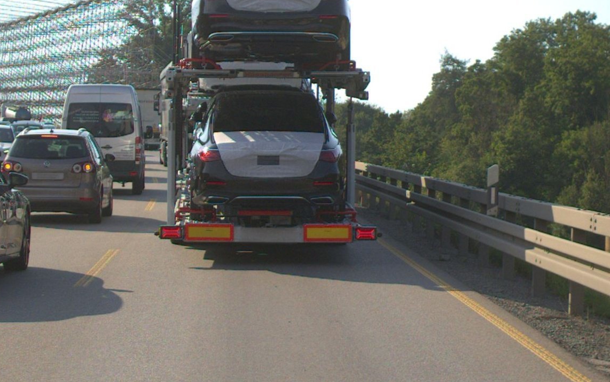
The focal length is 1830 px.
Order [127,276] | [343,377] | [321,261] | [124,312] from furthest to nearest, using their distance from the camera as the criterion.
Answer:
[321,261], [127,276], [124,312], [343,377]

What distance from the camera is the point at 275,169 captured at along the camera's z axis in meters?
20.8

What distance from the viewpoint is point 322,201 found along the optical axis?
68.2 ft

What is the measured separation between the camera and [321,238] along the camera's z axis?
20905mm

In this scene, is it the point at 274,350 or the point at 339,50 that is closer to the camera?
the point at 274,350

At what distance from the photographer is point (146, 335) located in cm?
1386

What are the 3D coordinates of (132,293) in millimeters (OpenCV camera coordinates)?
(-1639, 969, 17356)

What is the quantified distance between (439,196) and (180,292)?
30.8ft

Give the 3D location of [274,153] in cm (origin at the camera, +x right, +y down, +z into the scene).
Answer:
(-35, -42, 2069)

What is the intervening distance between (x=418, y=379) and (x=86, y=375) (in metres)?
2.09

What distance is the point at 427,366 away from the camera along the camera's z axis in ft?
40.1

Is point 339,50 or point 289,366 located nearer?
point 289,366

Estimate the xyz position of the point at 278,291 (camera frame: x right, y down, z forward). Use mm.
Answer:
(-260, 967, 17721)

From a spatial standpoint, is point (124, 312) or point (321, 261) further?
point (321, 261)

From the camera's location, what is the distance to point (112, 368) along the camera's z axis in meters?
11.8

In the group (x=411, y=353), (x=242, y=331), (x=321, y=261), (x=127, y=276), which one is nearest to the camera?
(x=411, y=353)

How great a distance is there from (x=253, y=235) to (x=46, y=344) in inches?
310

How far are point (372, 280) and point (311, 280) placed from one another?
0.64m

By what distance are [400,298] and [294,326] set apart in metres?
2.82

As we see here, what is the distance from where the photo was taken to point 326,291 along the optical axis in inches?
702

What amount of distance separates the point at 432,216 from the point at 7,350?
18.0m

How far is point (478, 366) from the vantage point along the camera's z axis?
12.3 metres

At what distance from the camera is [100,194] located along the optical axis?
30.0 meters
